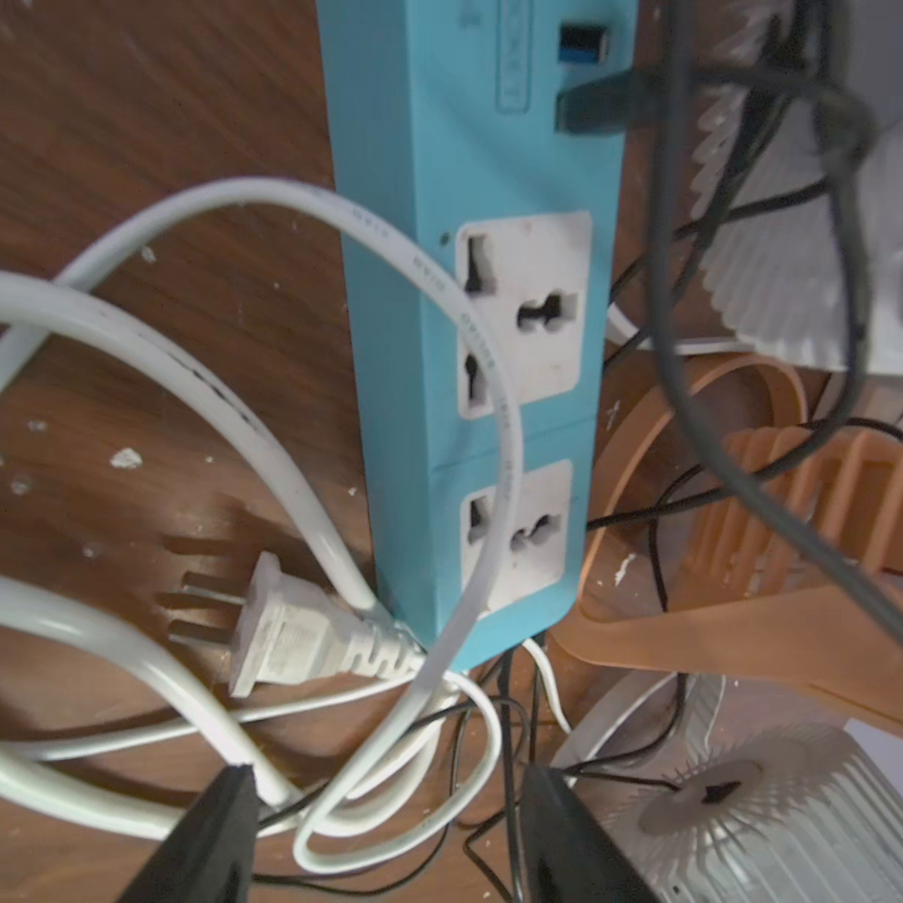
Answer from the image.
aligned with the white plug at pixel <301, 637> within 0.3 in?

no

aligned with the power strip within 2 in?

no

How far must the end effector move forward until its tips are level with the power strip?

1.4 in

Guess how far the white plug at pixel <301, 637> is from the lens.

4.7 in

